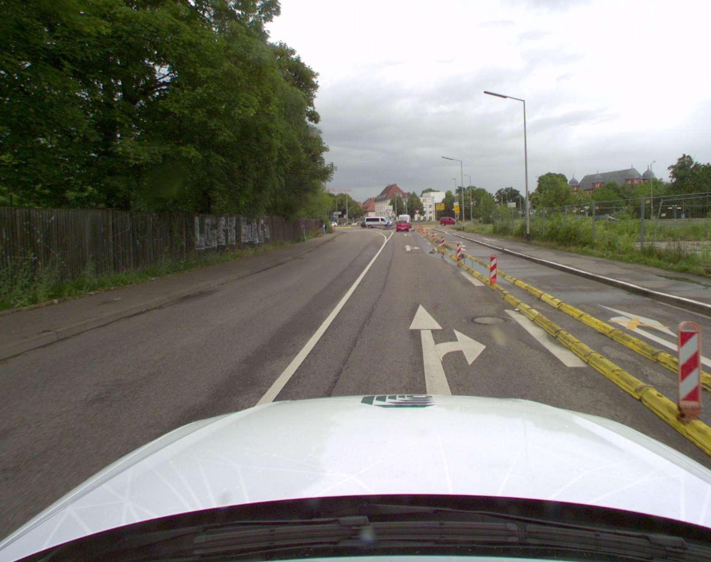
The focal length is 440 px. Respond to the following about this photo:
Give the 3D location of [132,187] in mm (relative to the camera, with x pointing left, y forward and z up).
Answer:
(5471, 11092, 2318)

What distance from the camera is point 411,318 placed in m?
6.51

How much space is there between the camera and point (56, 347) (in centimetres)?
603

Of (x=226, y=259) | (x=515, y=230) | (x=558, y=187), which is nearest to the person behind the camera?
(x=226, y=259)

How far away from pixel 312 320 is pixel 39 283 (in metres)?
6.75

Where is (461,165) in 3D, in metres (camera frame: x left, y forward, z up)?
(-12.77, 49.80, 13.54)

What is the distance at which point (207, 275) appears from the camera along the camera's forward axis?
12450mm

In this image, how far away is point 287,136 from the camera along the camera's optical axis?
16.8 metres

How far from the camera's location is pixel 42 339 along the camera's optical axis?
659 cm

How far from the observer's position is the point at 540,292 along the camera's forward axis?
8502 millimetres

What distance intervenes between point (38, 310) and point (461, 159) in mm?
47737

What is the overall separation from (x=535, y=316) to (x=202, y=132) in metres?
11.5

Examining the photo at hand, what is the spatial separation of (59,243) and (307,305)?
260 inches

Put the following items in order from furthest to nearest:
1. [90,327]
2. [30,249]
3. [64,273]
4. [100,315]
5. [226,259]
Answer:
[226,259], [64,273], [30,249], [100,315], [90,327]

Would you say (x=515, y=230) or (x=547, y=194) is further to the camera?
(x=547, y=194)

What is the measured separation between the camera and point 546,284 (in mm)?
9669

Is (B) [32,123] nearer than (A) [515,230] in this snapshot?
Yes

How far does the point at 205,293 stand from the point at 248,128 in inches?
224

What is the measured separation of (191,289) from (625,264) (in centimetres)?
1155

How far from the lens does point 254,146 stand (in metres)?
13.4

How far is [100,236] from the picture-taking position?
11940 mm

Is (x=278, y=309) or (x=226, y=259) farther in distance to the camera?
(x=226, y=259)

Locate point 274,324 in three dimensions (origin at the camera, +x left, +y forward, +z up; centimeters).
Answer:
(114, 661, -60)
